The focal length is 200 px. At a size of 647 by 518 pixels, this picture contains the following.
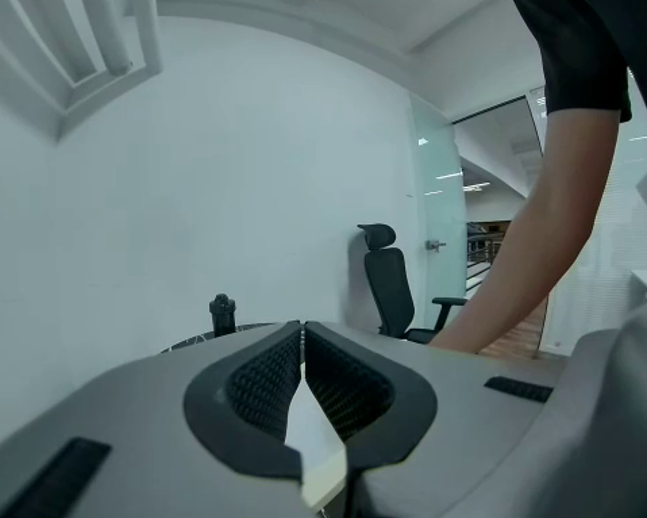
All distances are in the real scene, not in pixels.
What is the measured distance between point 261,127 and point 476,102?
8.411 feet

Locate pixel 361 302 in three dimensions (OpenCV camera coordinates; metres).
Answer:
(0.263, 0.303, 1.423)

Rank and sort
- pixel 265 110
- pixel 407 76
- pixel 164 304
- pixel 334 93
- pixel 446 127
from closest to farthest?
pixel 164 304
pixel 265 110
pixel 334 93
pixel 407 76
pixel 446 127

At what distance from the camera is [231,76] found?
2.708ft

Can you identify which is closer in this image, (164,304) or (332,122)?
(164,304)

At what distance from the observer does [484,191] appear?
342.7 cm

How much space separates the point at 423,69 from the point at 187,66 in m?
2.624

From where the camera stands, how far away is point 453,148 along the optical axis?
205.3 cm

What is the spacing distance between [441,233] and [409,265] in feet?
1.963

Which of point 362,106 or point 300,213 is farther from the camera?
point 362,106

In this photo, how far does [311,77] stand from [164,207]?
127.7cm

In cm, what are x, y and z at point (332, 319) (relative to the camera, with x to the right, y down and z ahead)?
(6.3, 39.3, 131.4)

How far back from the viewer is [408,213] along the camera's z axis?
1624mm

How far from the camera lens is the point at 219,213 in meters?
0.911

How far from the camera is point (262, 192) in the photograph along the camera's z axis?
101.4 centimetres

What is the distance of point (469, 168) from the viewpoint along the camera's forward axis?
2.493 m

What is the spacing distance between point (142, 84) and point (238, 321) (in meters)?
1.402

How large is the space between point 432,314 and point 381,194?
1.296m

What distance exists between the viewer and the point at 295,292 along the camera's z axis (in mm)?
1165

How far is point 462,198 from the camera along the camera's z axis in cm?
216.5

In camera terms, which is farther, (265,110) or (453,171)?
(453,171)

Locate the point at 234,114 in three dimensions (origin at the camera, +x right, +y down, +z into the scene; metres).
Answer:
(-0.481, -0.785, 0.876)

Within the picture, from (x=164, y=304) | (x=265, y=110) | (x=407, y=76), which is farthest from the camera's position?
(x=407, y=76)
